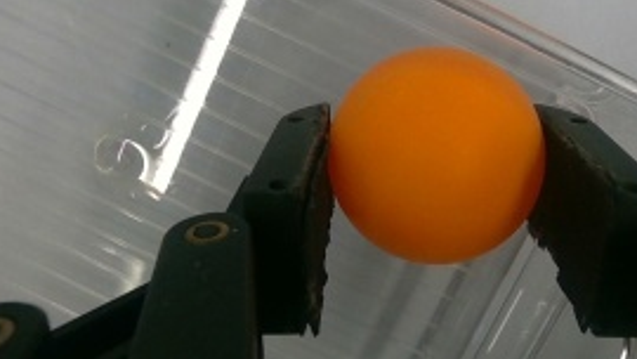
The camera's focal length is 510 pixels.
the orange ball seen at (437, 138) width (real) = 3.6 cm
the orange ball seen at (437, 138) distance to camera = 7.9 cm
